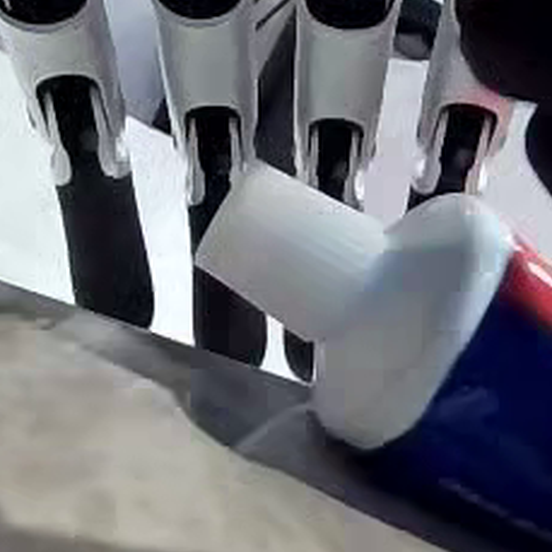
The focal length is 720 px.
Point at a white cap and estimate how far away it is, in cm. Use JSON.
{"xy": [292, 251], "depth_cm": 10.6}
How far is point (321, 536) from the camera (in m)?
0.080
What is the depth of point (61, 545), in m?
0.062
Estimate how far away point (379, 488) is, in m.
0.099
